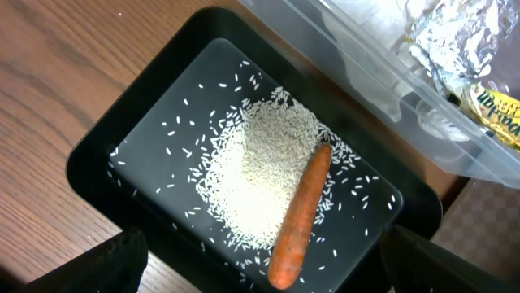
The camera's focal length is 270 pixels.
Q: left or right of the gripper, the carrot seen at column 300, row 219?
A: The carrot seen at column 300, row 219 lies to the gripper's right.
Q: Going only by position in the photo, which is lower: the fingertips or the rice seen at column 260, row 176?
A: In the photo, the fingertips appear lower than the rice seen at column 260, row 176.
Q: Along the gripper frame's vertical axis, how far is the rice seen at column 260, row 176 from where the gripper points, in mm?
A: The TCP, moving up or down in the gripper frame to center on the rice seen at column 260, row 176, needs to go 61 mm down.
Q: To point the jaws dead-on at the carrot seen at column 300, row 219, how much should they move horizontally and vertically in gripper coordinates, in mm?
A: The in-plane displacement from the gripper axis to the carrot seen at column 300, row 219 amounts to 34 mm right and 85 mm down.
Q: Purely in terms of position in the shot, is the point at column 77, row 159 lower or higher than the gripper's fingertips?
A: In the shot, the point at column 77, row 159 appears higher than the gripper's fingertips.
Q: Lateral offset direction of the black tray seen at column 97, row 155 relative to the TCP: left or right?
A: To center on the black tray seen at column 97, row 155, the arm must translate left.
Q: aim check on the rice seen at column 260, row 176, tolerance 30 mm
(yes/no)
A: no
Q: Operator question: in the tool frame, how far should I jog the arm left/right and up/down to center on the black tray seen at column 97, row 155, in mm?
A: The in-plane displacement from the gripper axis to the black tray seen at column 97, row 155 amounts to 141 mm left and 33 mm down.
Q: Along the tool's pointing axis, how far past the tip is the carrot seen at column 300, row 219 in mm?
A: The approach depth from the fingertips to the carrot seen at column 300, row 219 is about 107 mm.
